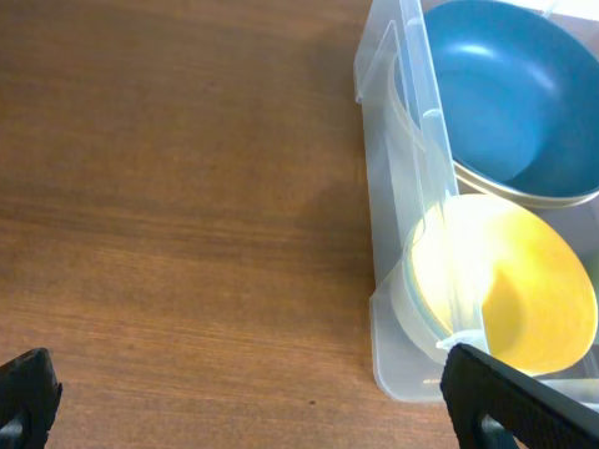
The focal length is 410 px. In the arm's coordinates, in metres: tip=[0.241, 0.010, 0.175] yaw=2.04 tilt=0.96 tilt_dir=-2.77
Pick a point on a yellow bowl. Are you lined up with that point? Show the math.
Yellow bowl: pixel (518, 272)
Going straight down, the gripper lands at: (212, 417)
Error right in the picture ≈ 0.216 m
Error up in the picture ≈ 0.097 m
Picture right, in the arm's axes = (cos(yaw), sin(yaw)) = (cos(2.04), sin(2.04)) = (-0.452, 0.892)
Picture up, in the arm's axes = (-sin(yaw), cos(yaw)) = (-0.892, -0.452)
Move = error right × picture right + error up × picture up = 0.216 × (-0.452, 0.892) + 0.097 × (-0.892, -0.452) = (-0.184, 0.149) m
Goal = tip + move = (0.241, 0.010) + (-0.184, 0.149) = (0.057, 0.159) m
Length of the move = √((-0.184)² + 0.149²) = 0.237 m
Lined up (within 0.02 m)? 0.237 ≥ 0.02, so no
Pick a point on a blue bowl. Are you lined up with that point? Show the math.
Blue bowl: pixel (537, 122)
Going straight down, the gripper lands at: (212, 417)
Error right in the picture ≈ 0.292 m
Error up in the picture ≈ 0.255 m
Picture right, in the arm's axes = (cos(yaw), sin(yaw)) = (cos(2.04), sin(2.04)) = (-0.452, 0.892)
Picture up, in the arm's axes = (-sin(yaw), cos(yaw)) = (-0.892, -0.452)
Move = error right × picture right + error up × picture up = 0.292 × (-0.452, 0.892) + 0.255 × (-0.892, -0.452) = (-0.359, 0.145) m
Goal = tip + move = (0.241, 0.010) + (-0.359, 0.145) = (-0.118, 0.155) m
Length of the move = √((-0.359)² + 0.145²) = 0.387 m
Lined up (within 0.02 m)? 0.387 ≥ 0.02, so no
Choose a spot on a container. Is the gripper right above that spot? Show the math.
Container: pixel (587, 228)
Going straight down, the gripper lands at: (212, 417)
Error right in the picture ≈ 0.338 m
Error up in the picture ≈ 0.163 m
Picture right, in the arm's axes = (cos(yaw), sin(yaw)) = (cos(2.04), sin(2.04)) = (-0.452, 0.892)
Picture up, in the arm's axes = (-sin(yaw), cos(yaw)) = (-0.892, -0.452)
Move = error right × picture right + error up × picture up = 0.338 × (-0.452, 0.892) + 0.163 × (-0.892, -0.452) = (-0.298, 0.228) m
Goal = tip + move = (0.241, 0.010) + (-0.298, 0.228) = (-0.057, 0.238) m
Length of the move = √((-0.298)² + 0.228²) = 0.375 m
Lined up (within 0.02 m)? 0.375 ≥ 0.02, so no
